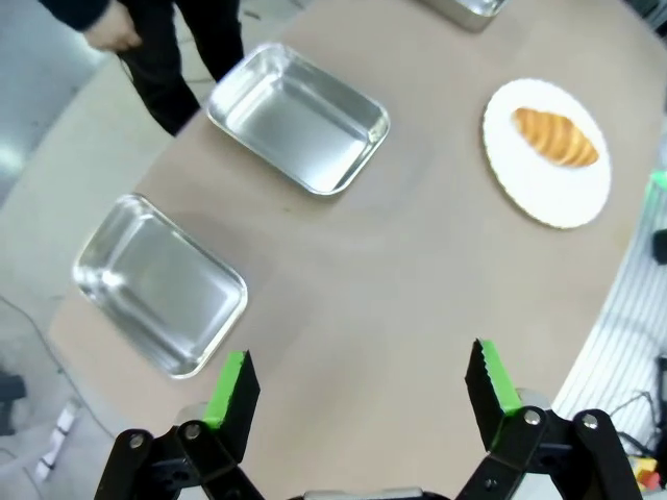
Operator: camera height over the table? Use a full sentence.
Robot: The lens's height over the table is 42.1 cm.
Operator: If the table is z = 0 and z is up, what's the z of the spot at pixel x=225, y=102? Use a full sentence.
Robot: Measured up from the table, the spot at pixel x=225, y=102 is at 3.4 cm.
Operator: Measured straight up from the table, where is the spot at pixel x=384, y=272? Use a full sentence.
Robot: The spot at pixel x=384, y=272 is 0.0 cm above the table.
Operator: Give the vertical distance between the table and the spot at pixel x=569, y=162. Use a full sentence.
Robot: Measured up from the table, the spot at pixel x=569, y=162 is at 2.5 cm.
